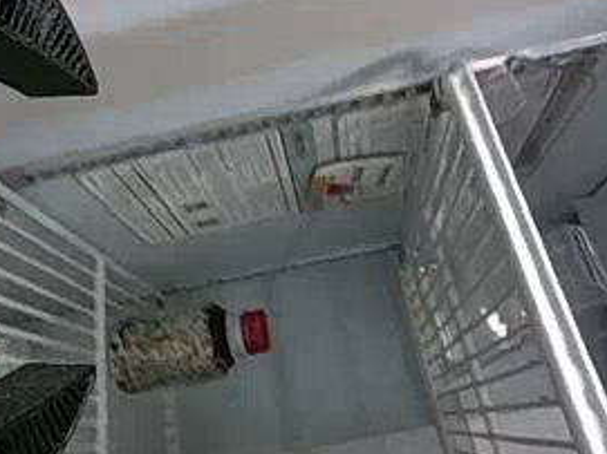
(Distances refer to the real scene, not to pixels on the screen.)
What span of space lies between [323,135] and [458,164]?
3.45 inches

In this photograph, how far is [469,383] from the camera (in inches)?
13.94

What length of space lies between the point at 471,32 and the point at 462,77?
3.5 cm

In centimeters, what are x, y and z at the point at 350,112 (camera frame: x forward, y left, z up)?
(30.8, -2.9, 7.2)

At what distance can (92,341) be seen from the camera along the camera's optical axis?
386 mm

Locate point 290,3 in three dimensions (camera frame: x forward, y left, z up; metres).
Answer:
(0.226, 0.007, 0.105)

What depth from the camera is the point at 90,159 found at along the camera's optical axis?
301 millimetres

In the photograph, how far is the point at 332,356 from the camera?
53.9cm

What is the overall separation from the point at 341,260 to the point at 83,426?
1.026 feet

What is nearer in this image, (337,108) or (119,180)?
(337,108)

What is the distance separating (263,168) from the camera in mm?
350

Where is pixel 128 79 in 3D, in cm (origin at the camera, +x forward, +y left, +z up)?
(24.8, 9.1, 7.7)

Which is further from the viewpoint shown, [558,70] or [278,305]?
[278,305]

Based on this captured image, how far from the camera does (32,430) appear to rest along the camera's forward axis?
121 millimetres

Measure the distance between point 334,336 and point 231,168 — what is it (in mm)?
274

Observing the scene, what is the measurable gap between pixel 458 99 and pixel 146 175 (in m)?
0.205

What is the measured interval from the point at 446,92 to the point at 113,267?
0.327 meters

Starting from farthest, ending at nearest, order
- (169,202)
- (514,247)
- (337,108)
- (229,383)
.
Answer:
(229,383) → (169,202) → (337,108) → (514,247)

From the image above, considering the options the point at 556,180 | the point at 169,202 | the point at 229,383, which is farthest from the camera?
the point at 229,383

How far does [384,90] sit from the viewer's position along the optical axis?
288mm

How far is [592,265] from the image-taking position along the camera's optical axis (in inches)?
8.81

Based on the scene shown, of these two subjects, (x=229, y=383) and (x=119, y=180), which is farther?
(x=229, y=383)

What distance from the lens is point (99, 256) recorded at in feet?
1.346
